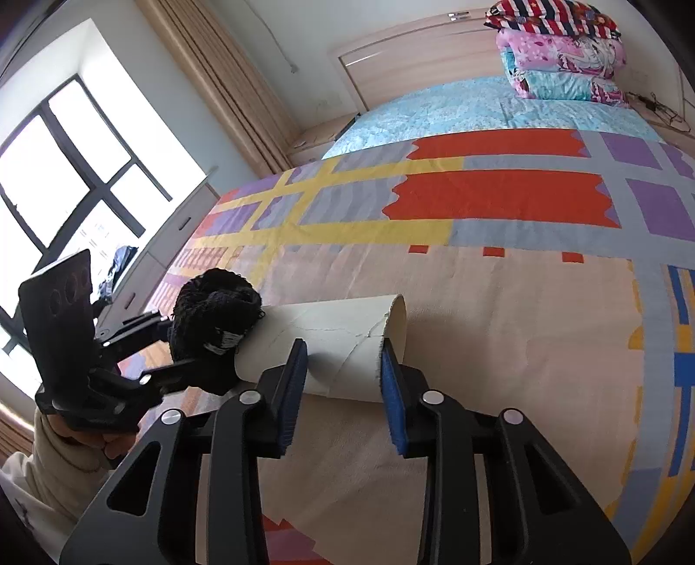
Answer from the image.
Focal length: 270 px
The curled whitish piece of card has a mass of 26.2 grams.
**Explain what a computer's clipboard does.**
It temporarily holds copied or cut data so that it can be pasted elsewhere.

**depth of the spot at [306, 62] relative to the spot at [555, 231], how much more
A rough figure will do.**
~126 cm

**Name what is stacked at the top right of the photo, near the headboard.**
It is a pile of folded patterned bedding.

**Answer this for the image: the spot at [379, 122] closer to the camera than the cardboard tube located at [330, 343]? Return a boolean.**
false

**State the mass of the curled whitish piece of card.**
The curled whitish piece of card has a mass of 26.2 grams.

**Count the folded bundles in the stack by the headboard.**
Three bundles.

**From where this photo was taken, how far away is the spot at [271, 81]? A rough figure will do.**
~159 cm

**Let me know the depth of the bed located at [543, 326]. A rough figure will do.**
~10 cm

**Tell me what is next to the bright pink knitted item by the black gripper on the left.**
The knitted item is black, not pink; a curled whitish card is next to it.

